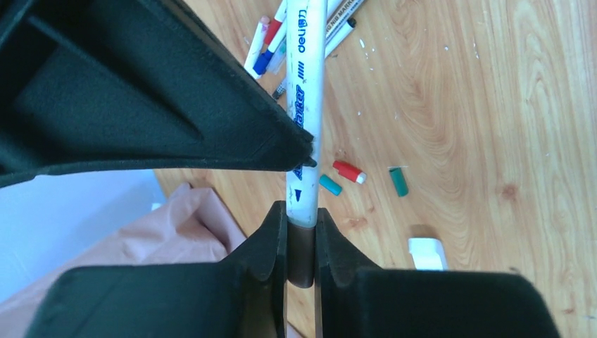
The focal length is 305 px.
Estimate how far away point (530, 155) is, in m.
0.258
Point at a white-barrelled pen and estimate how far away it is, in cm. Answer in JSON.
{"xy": [307, 92], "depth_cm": 9.8}
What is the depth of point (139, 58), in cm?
8.3
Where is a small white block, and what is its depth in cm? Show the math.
Location: (427, 253)
Endpoints: (410, 254), (444, 254)
Span in pixels = 444 - 410 = 34 px
True span ≈ 3.5 cm
Distance = focal length × true span / span in pixels = 305 × 3.5 / 34 = 31.4 cm
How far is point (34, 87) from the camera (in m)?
0.083
